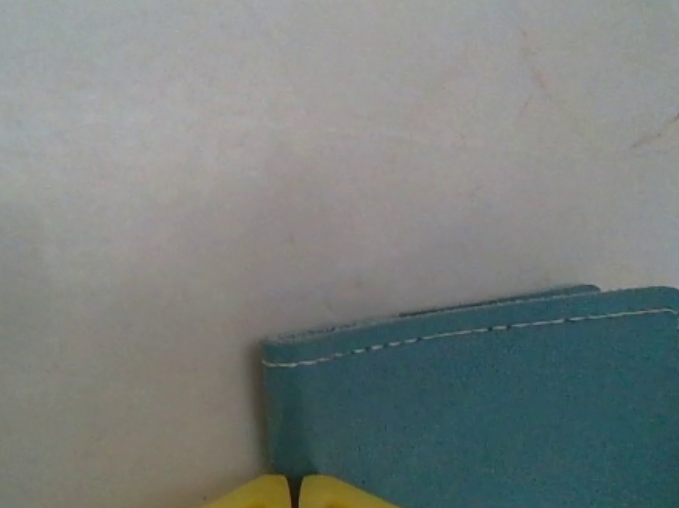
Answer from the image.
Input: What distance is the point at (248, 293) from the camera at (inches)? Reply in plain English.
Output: The point at (248, 293) appears at a camera distance of 3.7 inches.
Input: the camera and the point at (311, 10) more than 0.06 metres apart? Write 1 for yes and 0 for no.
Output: 1
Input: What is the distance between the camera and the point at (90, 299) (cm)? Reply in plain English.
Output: The point at (90, 299) is at a depth of 8.0 centimetres.
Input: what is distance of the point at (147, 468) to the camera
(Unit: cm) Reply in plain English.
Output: In this image, the depth of the point at (147, 468) is roughly 8.3 centimetres.
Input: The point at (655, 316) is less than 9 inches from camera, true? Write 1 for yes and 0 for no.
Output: 1
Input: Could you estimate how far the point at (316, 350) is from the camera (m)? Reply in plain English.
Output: The camera sees the point at (316, 350) at a depth of 0.090 metres.
